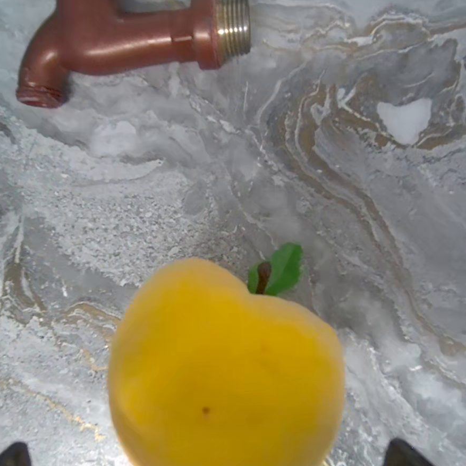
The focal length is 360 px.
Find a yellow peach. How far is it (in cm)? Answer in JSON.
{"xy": [225, 389], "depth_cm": 9.4}
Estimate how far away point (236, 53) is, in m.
0.15
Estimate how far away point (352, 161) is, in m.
0.16
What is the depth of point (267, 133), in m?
0.16
